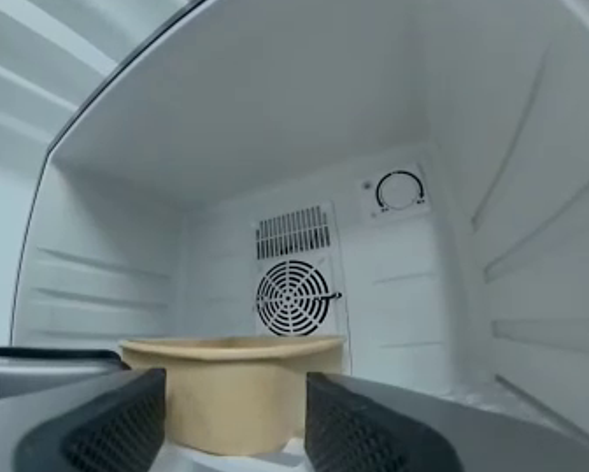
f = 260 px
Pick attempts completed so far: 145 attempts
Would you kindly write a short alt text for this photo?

A robot gripper reaches for a tan tub inside a white, fridge-like compartment.

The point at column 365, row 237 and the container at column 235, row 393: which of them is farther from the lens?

The point at column 365, row 237.

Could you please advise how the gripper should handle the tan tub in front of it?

Grip it gently on both sides and keep it level, in case there is something inside.

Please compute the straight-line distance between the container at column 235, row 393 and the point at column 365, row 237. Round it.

21 cm.

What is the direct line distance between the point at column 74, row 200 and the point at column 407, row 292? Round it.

36 cm.

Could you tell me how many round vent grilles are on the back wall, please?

One round grille

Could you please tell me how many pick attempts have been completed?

145 attempts

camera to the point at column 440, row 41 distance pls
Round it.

14 cm.

